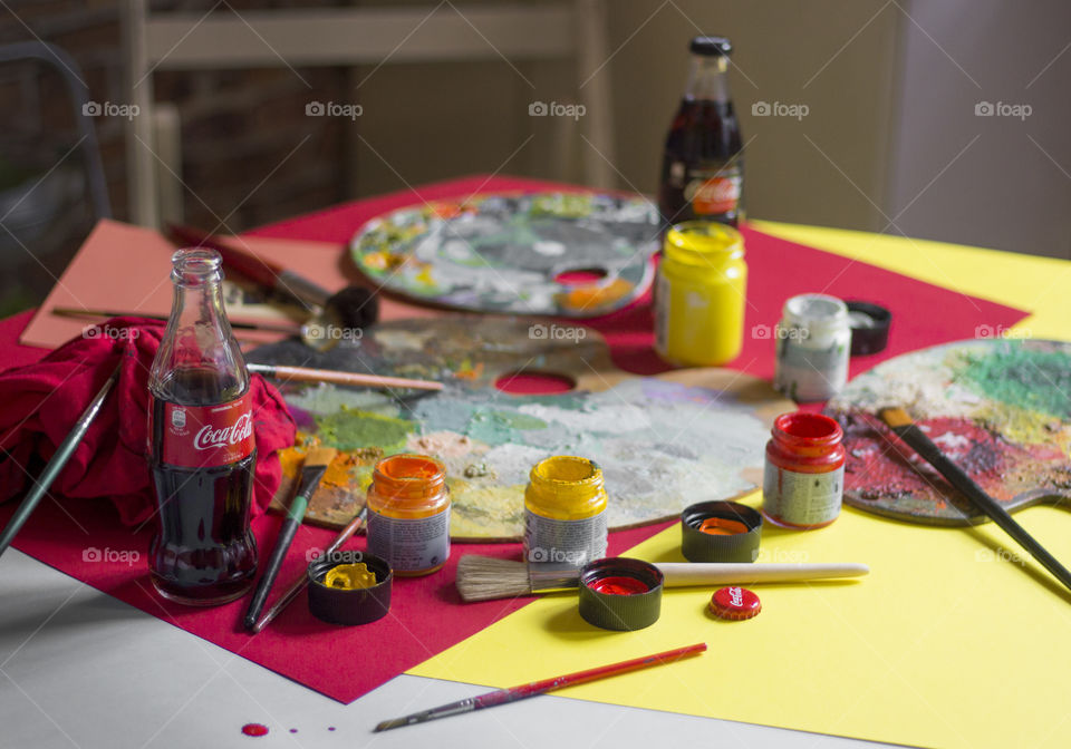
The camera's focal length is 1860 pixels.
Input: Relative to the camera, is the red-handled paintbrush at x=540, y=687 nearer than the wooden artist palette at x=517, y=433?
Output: Yep
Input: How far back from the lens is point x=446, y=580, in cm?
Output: 106.6cm.
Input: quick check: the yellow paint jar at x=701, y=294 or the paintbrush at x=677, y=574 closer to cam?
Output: It looks like the paintbrush is nearer.
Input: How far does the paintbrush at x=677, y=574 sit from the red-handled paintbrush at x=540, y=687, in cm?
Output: About 12.3cm, straight-line.
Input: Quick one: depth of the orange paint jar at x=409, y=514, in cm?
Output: Close to 105.4cm.
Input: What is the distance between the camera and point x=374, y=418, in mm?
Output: I'd estimate 1228mm.
